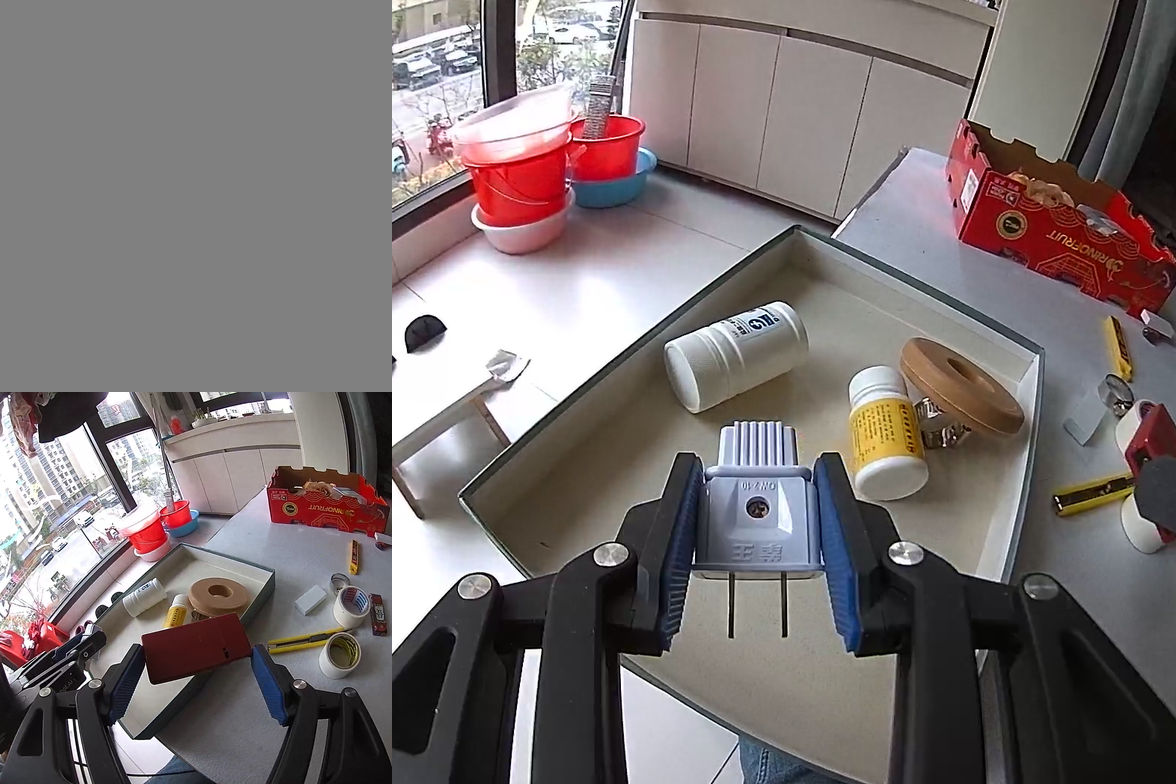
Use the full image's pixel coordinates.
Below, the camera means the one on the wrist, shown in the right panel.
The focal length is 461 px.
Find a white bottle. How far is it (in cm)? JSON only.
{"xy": [733, 355], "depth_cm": 22.6}
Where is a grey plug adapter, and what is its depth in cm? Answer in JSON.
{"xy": [758, 512], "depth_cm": 10.6}
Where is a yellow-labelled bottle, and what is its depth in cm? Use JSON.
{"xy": [883, 433], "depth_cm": 20.3}
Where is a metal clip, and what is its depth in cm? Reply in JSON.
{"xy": [939, 429], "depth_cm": 23.8}
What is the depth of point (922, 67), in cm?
100.1
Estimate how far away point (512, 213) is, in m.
1.105
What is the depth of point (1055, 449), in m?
0.260
